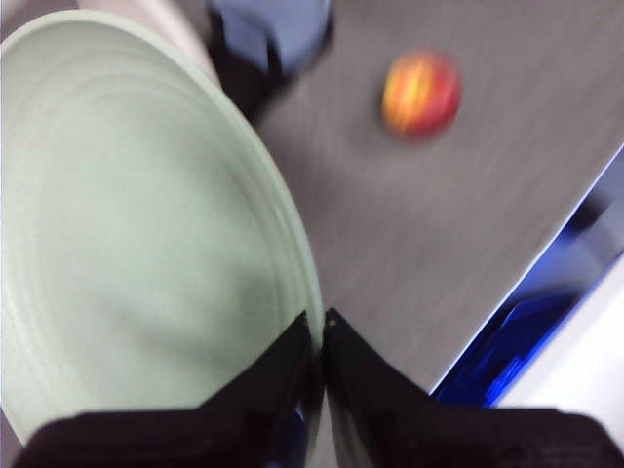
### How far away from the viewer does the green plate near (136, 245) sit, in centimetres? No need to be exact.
18 centimetres

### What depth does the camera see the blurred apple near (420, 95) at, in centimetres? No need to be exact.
44 centimetres

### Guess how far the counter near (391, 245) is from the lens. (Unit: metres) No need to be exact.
0.44 metres

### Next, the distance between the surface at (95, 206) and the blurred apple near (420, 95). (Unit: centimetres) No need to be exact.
34 centimetres

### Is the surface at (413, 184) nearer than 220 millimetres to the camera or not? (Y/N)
N

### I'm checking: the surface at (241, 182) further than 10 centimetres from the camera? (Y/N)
Y

